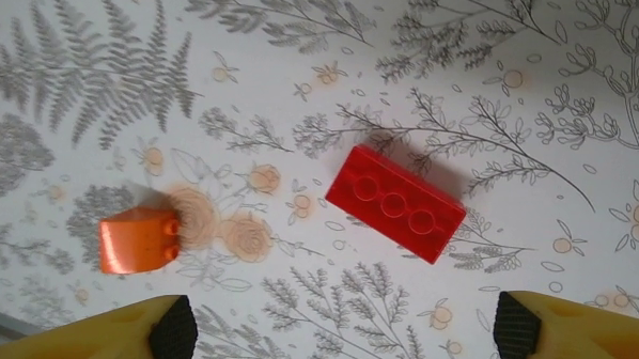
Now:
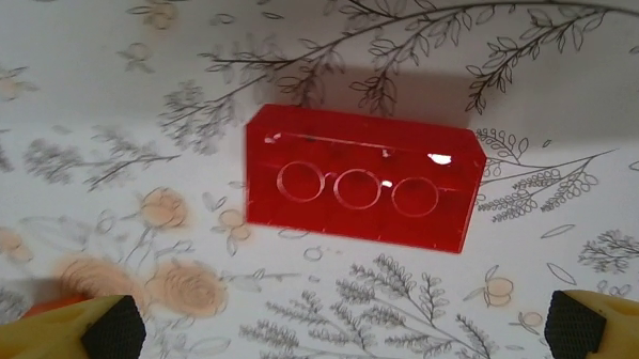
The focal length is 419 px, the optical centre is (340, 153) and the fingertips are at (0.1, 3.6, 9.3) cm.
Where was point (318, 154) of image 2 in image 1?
[382, 178]
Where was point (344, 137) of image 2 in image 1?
[399, 175]
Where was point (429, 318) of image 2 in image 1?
[390, 321]
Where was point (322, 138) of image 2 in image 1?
[389, 169]
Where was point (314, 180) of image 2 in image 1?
[373, 190]
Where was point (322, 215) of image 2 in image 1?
[368, 212]
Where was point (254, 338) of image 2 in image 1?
[269, 290]
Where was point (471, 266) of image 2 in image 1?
[431, 292]
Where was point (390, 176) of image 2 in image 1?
[413, 206]
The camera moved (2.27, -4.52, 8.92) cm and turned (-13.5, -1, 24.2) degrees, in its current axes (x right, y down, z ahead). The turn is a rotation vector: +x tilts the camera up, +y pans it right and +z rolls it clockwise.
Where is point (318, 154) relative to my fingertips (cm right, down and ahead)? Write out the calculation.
In image 1: (382, 178)
Lens distortion: small
Without the rotation = (382, 178) rotated by (13.5, 1, -24.2) degrees = (376, 60)
Parallax in y = 60 - 154 = -94 px
Pixels from centre = 60 - 153 = -93 px
Depth = (focal length * move down - pixels from centre * move ahead) / parallax = (419 * (-4.52) - (-93) * 8.92) / (-94) = (-1893.88 - (-829.56)) / (-94) = -1064.32 / (-94) = 11.3 cm
Right of the camera = (x - centre x) * depth / focal length = (318 - 340) * 11.3 / 419 = -0.6 cm
Down from the camera = (y - centre y) * depth / focal length = (154 - 153) * 11.3 / 419 = 0.0 cm
From the fingertips = (right, down, depth) - fingertips = (-0.6, 0.0, 11.3) - (0.1, 3.6, 9.3) = (-0.7, -3.6, 2.0) cm
Between the fingers? no
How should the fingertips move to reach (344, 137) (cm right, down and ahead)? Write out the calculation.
In image 1: (399, 175)
Lens distortion: small
Without the rotation = (399, 175) rotated by (13.5, 1, -24.2) degrees = (391, 50)
Parallax in y = 50 - 137 = -87 px
Pixels from centre = 50 - 153 = -103 px
Depth = (focal length * move down - pixels from centre * move ahead) / parallax = (419 * (-4.52) - (-103) * 8.92) / (-87) = (-1893.88 - (-918.76)) / (-87) = -975.12 / (-87) = 11.2 cm
Right of the camera = (x - centre x) * depth / focal length = (344 - 340) * 11.2 / 419 = 0.1 cm
Down from the camera = (y - centre y) * depth / focal length = (137 - 153) * 11.2 / 419 = -0.4 cm
From the fingertips = (right, down, depth) - fingertips = (0.1, -0.4, 11.2) - (0.1, 3.6, 9.3) = (0.0, -4.0, 1.9) cm
Between the fingers? no
